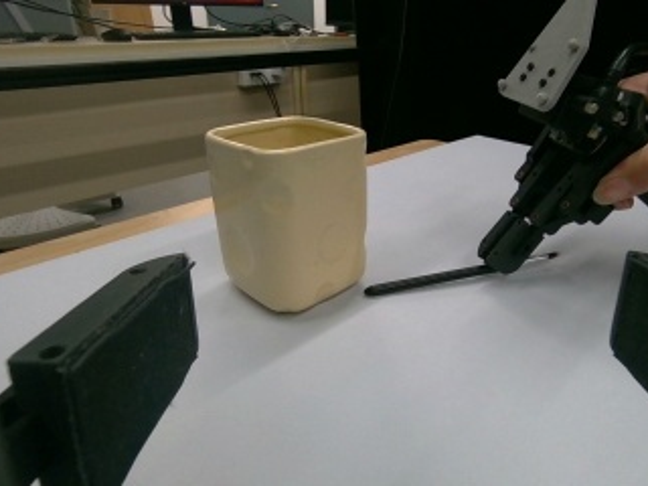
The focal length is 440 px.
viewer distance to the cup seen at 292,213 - 24.9 centimetres
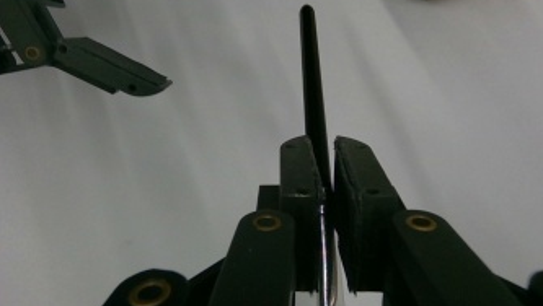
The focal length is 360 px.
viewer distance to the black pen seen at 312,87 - 11.8 centimetres
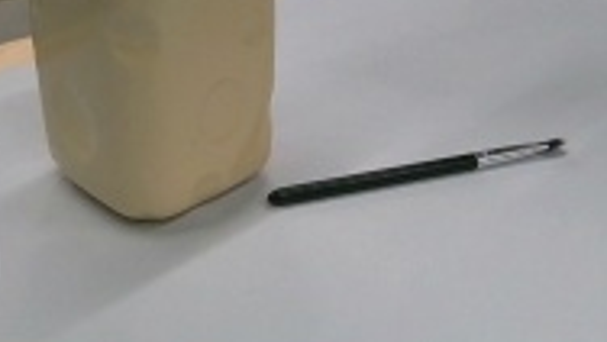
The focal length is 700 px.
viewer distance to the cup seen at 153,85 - 24.9 centimetres
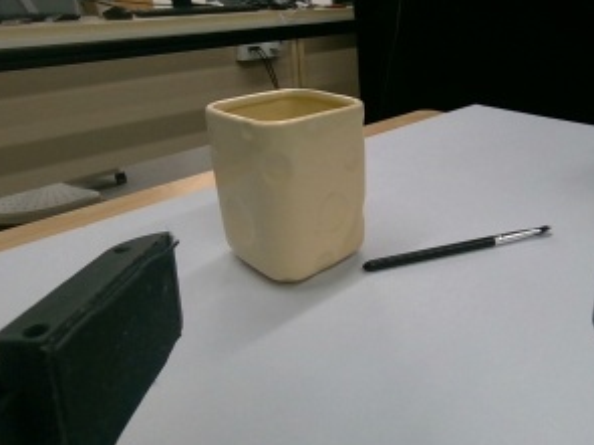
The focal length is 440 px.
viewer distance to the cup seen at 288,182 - 25.0 centimetres
